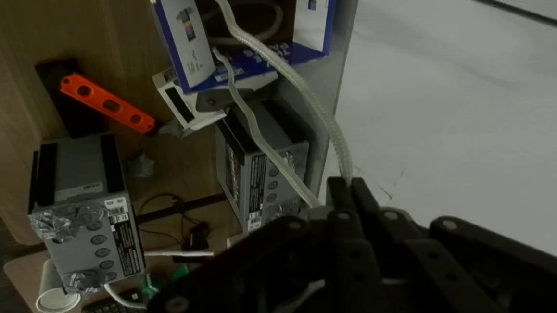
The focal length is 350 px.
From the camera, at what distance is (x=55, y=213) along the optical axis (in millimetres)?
560

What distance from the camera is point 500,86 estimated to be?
0.37 meters

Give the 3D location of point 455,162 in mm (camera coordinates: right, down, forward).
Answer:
(222, 7, 440)

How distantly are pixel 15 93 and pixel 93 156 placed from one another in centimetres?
16.7

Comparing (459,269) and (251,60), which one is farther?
(251,60)

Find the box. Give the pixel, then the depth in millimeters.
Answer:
(184, 31), 472 millimeters

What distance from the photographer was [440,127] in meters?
0.45

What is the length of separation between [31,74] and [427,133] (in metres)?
0.66

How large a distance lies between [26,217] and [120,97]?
354mm

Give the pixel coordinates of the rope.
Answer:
(306,89)

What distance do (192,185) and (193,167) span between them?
0.203 feet

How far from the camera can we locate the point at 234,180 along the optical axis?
0.78 m

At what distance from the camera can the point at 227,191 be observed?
86.2 centimetres

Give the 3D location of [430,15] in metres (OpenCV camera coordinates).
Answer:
(0.186, -0.173, 0.429)

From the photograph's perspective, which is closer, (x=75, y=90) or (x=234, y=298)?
(x=234, y=298)

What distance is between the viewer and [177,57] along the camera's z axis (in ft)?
1.56

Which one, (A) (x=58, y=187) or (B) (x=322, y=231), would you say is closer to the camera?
(B) (x=322, y=231)

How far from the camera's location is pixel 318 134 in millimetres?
733

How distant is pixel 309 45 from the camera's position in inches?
22.91
